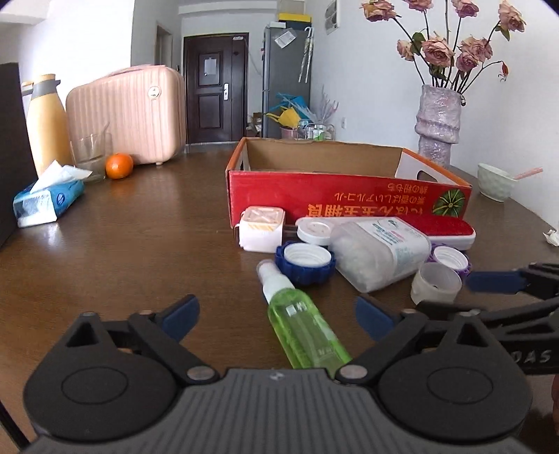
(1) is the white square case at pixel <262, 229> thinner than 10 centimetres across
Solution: Yep
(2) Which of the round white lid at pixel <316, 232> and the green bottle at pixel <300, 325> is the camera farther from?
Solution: The round white lid
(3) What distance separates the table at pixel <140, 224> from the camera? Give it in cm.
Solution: About 30.9 centimetres
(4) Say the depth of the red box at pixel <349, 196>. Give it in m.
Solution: About 0.287 metres
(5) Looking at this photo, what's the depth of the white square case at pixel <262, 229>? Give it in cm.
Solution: About 25.2 centimetres
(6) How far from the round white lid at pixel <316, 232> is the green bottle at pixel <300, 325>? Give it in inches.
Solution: About 4.7 inches
